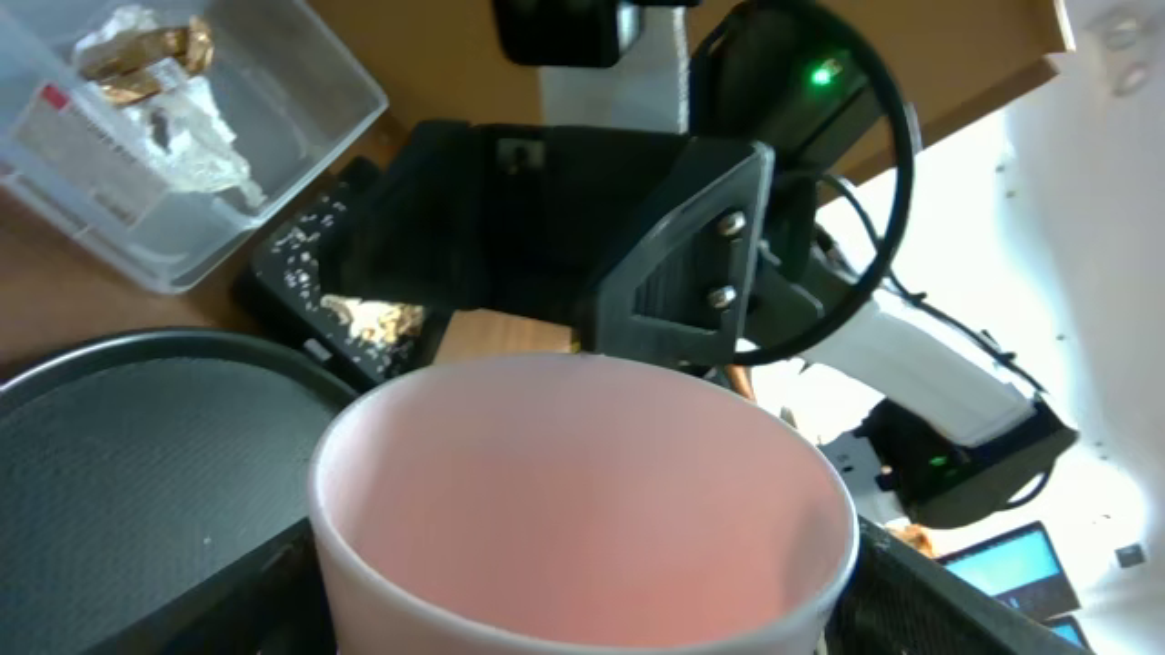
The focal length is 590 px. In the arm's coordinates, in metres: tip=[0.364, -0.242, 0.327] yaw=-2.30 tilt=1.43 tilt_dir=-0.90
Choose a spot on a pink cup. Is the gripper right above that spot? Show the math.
Pink cup: pixel (572, 508)
Spot straight below the gripper: (452, 592)
Gap right in the image: about 0.012 m
Gap up in the image: about 0.018 m
Image right, in the arm's axes = (cos(yaw), sin(yaw)) = (cos(-2.30), sin(-2.30)) = (-0.666, -0.746)
Image up, in the arm's axes = (-sin(yaw), cos(yaw)) = (0.746, -0.666)
Move = gap right * image right + gap up * image up = 0.012 * (-0.666, -0.746) + 0.018 * (0.746, -0.666) = (0.005, -0.021) m
Goal = tip + move = (0.364, -0.242) + (0.005, -0.021) = (0.369, -0.263) m
Distance to move = sqrt(0.005^2 + (-0.021)^2) = 0.022 m
Lined up (within 0.02 m)? 0.022 >= 0.02, so no
